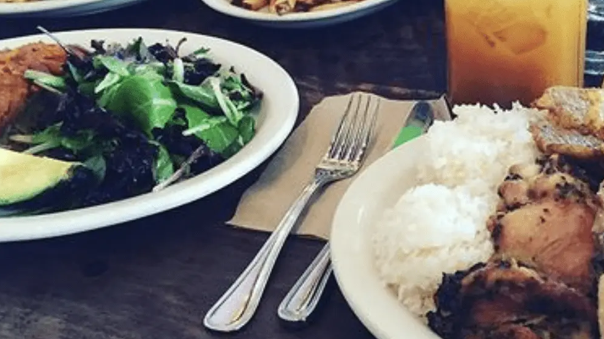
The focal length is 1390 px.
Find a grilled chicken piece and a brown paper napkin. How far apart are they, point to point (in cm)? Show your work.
Grilled chicken piece: at (515, 319), depth ≈ 66.1 cm
Brown paper napkin: at (305, 161), depth ≈ 83.0 cm
Offset in the image plane ≈ 13.5 cm
Depth offset = 83.0 − 66.1 = 16.9 cm
Total distance = √(offset in the image plane² + depth offset²) = √(13.5² + 16.9²) = 21.6 cm
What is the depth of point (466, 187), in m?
0.738
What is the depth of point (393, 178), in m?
0.769
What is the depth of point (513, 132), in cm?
76.3
